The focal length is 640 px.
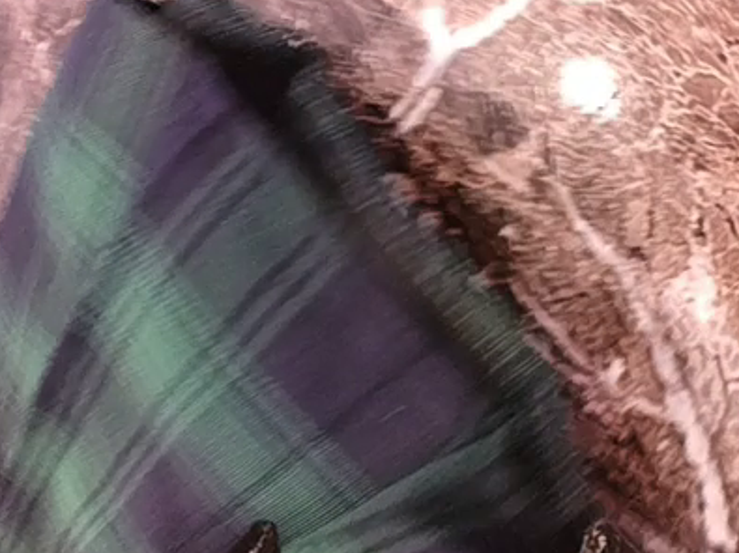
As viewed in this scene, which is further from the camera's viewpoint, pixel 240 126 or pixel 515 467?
pixel 240 126

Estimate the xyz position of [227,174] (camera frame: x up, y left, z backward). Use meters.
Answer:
(0.024, 0.034, -0.149)

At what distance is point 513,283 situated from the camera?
0.15m

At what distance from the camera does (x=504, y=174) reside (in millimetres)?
152

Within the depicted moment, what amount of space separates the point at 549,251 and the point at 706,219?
0.122ft

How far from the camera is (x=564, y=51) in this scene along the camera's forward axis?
5.61 inches

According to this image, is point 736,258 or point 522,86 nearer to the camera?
point 736,258

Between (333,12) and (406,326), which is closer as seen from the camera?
(406,326)

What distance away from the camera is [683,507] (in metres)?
0.12

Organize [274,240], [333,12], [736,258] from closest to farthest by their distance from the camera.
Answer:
[736,258]
[274,240]
[333,12]

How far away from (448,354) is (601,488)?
4.9 cm

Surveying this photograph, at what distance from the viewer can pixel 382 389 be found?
0.423 feet

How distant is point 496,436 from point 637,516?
1.60 inches

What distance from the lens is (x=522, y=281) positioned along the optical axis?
0.483ft

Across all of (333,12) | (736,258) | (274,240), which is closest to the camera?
(736,258)

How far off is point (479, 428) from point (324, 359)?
0.115 feet

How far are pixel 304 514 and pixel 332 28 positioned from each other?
141mm

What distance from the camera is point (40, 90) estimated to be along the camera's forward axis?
33.2 centimetres

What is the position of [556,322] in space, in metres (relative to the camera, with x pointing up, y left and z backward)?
(-0.011, -0.042, -0.142)

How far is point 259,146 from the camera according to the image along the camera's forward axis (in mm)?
147

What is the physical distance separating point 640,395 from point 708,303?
2.5 centimetres

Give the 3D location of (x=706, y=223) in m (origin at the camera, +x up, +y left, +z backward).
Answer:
(0.010, -0.070, -0.121)

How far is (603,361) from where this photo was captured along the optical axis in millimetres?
134
